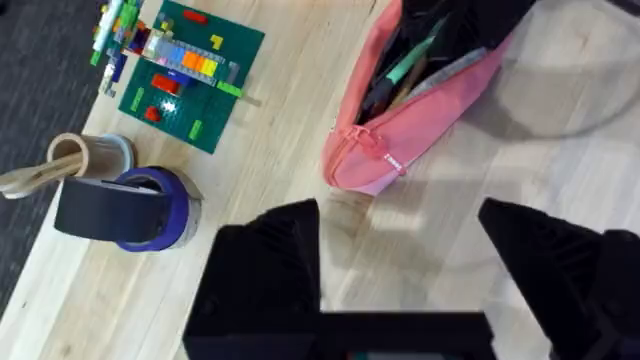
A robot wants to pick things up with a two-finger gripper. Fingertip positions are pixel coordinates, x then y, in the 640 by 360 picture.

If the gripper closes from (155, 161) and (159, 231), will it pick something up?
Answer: No

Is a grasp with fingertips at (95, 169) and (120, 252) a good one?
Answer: Yes

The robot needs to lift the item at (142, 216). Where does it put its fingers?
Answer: [[107, 249], [112, 172]]

